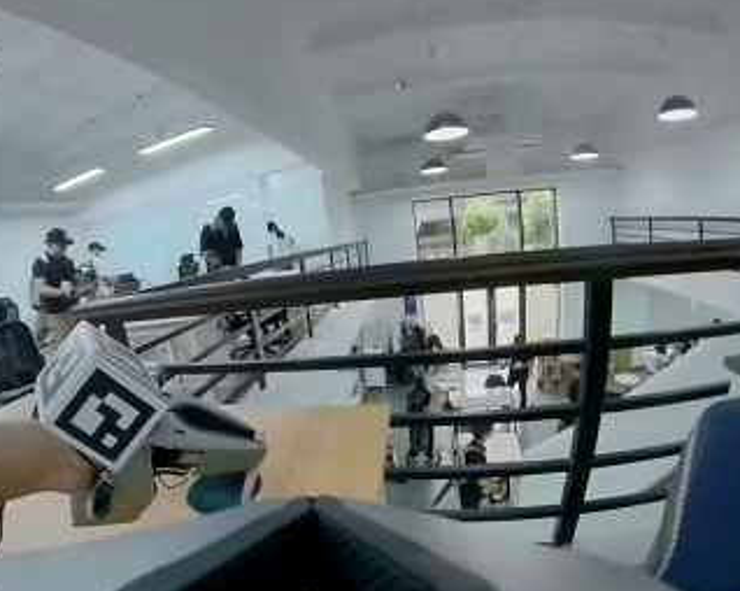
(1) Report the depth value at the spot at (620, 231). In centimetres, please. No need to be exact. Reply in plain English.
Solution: From the lens, the spot at (620, 231) is about 673 cm away.
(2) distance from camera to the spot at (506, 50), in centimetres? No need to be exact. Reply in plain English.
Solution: The distance between the lens and the spot at (506, 50) is 446 cm.
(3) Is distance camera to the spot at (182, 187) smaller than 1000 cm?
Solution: Yes.
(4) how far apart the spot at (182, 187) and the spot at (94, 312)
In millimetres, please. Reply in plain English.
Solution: Measured point to point, the spot at (182, 187) and the spot at (94, 312) are 5471 mm apart.
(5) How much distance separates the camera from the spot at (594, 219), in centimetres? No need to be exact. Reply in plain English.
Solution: Measured from the camera, the spot at (594, 219) is 687 cm away.
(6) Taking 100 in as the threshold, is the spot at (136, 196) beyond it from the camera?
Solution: Yes.
